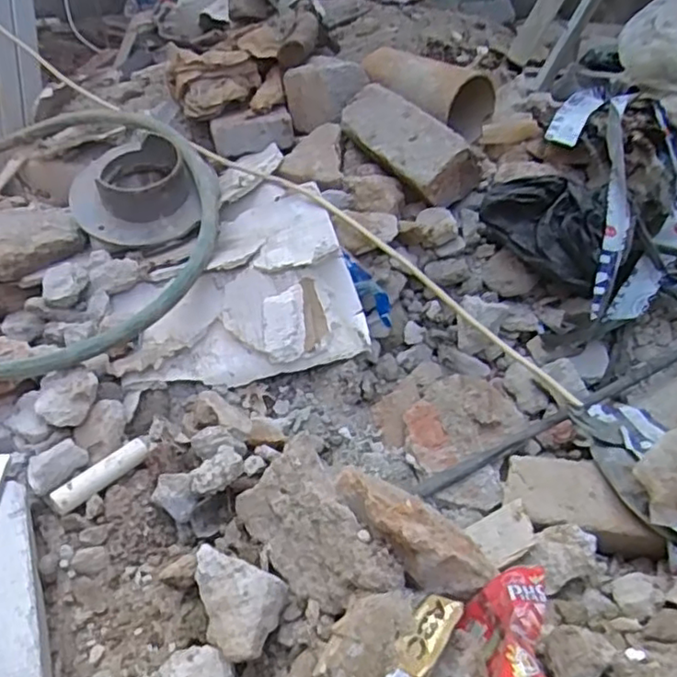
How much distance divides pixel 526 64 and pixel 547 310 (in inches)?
22.61

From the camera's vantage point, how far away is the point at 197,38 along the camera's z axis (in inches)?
55.03

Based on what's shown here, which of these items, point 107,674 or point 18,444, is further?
point 18,444

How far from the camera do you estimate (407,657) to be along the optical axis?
0.420 metres

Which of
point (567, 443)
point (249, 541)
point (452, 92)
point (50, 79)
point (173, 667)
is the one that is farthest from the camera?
point (50, 79)

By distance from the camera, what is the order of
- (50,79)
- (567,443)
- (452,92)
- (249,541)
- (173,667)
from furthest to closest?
(50,79) > (452,92) > (567,443) > (249,541) > (173,667)

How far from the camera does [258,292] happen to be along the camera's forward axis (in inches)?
26.95

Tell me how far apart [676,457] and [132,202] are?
611mm

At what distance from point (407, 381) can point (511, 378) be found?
0.113 m

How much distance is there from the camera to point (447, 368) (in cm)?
71.6

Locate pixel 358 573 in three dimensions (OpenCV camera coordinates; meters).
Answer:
(0.015, 0.175, 0.490)

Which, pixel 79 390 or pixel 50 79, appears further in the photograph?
pixel 50 79

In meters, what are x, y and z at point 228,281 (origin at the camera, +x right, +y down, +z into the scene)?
(-0.117, -0.061, 0.703)

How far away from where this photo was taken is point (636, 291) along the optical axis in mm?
708

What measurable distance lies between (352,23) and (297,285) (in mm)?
702

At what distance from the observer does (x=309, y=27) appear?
0.983 metres

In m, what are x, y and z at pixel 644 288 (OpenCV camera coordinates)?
(0.327, -0.054, 0.705)

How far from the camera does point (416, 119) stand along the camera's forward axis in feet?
2.534

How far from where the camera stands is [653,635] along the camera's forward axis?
0.472 m

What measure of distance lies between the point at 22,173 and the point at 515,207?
0.752m

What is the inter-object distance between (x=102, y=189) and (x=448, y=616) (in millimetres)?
592

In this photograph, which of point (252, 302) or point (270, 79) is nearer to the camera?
point (252, 302)

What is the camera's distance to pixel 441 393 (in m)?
0.684
